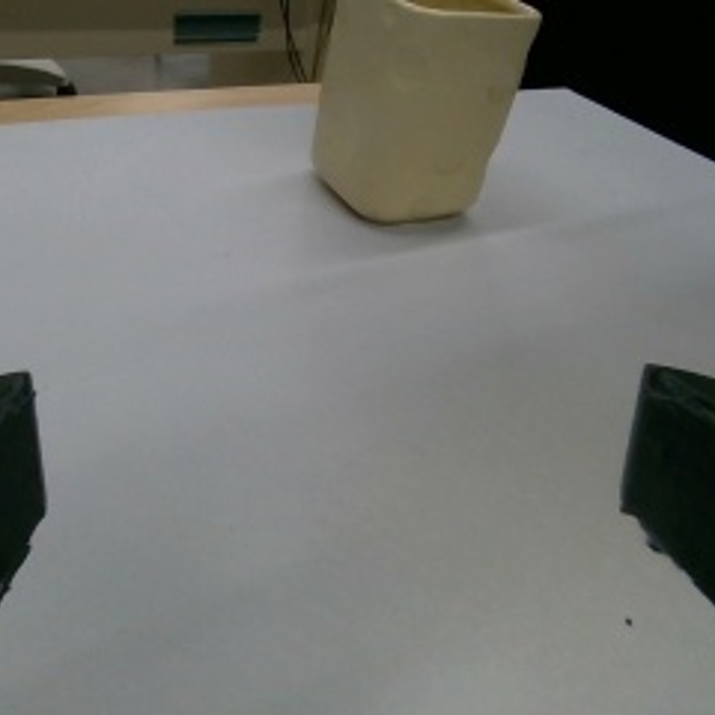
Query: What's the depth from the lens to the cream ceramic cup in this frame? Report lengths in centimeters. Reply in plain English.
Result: Depth: 30.6 centimetres.
